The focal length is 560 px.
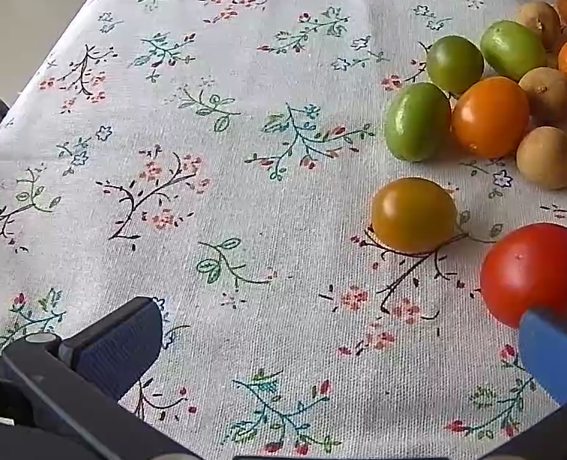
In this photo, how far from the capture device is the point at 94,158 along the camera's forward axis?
250 mm

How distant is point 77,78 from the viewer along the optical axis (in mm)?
285

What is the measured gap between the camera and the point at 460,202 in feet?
0.69

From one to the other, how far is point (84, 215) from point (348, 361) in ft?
0.42

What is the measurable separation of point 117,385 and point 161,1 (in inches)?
10.31

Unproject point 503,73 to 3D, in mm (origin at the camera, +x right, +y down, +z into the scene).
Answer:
(100, -71, 234)

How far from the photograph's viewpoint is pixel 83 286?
21.3 centimetres

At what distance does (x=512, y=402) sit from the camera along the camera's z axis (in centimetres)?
16.3

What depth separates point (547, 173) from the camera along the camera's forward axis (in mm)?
196

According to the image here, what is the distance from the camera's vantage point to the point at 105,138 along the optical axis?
10.02 inches

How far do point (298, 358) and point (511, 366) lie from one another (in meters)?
0.07

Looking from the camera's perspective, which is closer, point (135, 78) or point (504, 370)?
point (504, 370)

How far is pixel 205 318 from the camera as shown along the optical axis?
0.646 feet

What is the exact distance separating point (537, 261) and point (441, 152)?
0.08 m

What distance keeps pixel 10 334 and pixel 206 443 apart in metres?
0.09

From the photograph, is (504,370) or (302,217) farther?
(302,217)

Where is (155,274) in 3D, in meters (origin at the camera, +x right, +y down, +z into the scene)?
(-0.049, 0.017, 0.212)

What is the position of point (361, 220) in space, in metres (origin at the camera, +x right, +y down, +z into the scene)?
(0.030, -0.004, 0.212)

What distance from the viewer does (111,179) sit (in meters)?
0.24

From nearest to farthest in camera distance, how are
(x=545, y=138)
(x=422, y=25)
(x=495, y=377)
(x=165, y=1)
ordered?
(x=495, y=377) → (x=545, y=138) → (x=422, y=25) → (x=165, y=1)

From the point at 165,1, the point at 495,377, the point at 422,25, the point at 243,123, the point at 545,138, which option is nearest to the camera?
the point at 495,377

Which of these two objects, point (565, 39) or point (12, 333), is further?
point (565, 39)
